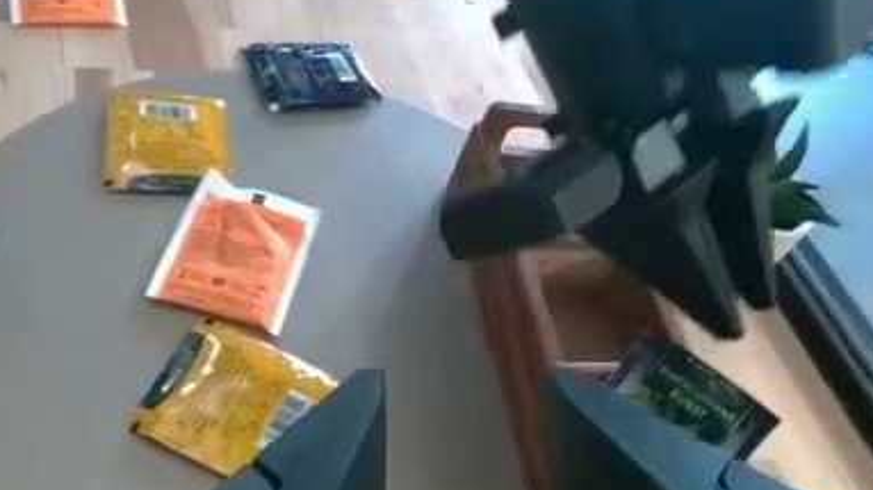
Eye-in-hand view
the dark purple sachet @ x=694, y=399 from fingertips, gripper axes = 9.4 centimetres to the right, then 8.1 centimetres down, then 13.7 centimetres forward
